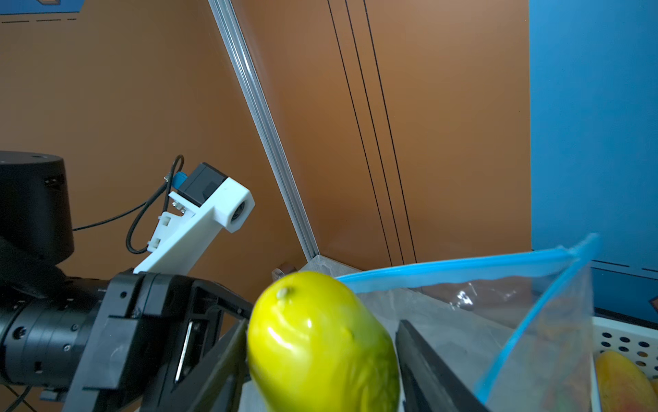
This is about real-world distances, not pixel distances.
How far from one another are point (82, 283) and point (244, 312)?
0.105m

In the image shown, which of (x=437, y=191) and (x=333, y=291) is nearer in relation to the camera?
(x=333, y=291)

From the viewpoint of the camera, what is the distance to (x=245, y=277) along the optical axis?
2.394 feet

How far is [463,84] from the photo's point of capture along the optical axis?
33.6 centimetres

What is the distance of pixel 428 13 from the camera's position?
0.327 m

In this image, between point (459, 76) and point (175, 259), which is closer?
point (175, 259)

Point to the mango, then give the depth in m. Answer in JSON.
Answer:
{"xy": [320, 349], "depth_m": 0.073}

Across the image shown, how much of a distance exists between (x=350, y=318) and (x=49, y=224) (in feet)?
0.602

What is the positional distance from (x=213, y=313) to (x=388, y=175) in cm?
42.5

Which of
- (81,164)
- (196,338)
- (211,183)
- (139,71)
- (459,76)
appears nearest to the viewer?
(196,338)

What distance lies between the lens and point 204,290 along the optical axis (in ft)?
0.501

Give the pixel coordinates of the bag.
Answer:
[534, 320]

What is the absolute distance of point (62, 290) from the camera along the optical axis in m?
0.143

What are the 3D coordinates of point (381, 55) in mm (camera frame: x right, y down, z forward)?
(102, -234, 399)

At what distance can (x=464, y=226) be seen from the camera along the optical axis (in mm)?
430

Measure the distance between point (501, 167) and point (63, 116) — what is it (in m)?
0.807

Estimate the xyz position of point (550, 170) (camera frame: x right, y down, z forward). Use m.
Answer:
(0.309, -0.039, 0.311)

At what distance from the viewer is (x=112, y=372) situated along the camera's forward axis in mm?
109

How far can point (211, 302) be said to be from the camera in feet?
0.502
